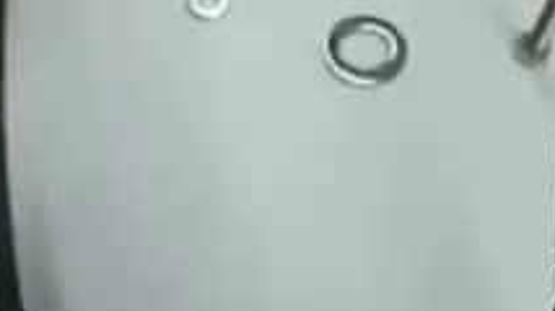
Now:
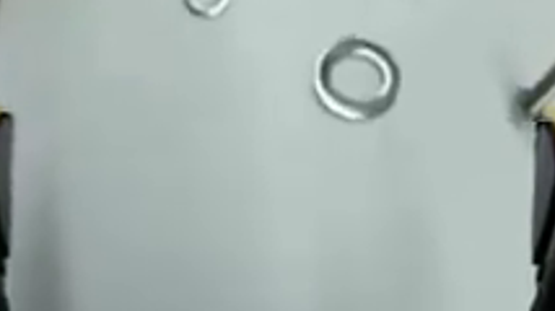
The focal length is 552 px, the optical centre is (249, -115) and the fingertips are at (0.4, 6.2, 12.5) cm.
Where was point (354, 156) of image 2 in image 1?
[372, 117]
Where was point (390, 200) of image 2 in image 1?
[411, 155]
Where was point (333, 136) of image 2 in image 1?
[349, 101]
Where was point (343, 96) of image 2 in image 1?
[354, 66]
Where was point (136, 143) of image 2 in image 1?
[159, 142]
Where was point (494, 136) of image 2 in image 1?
[500, 76]
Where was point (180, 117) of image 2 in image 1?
[199, 111]
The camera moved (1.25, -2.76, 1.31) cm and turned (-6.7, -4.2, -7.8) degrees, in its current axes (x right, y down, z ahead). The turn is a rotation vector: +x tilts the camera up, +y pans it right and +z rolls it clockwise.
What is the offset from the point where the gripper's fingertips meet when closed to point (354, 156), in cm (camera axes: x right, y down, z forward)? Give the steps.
In image 1: (372, 117)
Lens distortion: too large to triangulate
Estimated depth ≈ 18.5 cm
Right of the camera ≈ 3.9 cm
Down from the camera ≈ 10.1 cm
From the fingertips = (right, down, depth) - fingertips = (3.9, 10.1, 18.5) - (0.4, 6.2, 12.5) = (3.5, 3.9, 6.0) cm
Between the fingers? no
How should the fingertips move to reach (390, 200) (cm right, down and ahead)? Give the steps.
In image 1: (411, 155)
Lens distortion: too large to triangulate
Estimated depth ≈ 17.1 cm
Right of the camera ≈ 5.1 cm
Down from the camera ≈ 11.4 cm
From the fingertips = (right, down, depth) - fingertips = (5.1, 11.4, 17.1) - (0.4, 6.2, 12.5) = (4.7, 5.2, 4.6) cm
Between the fingers? no
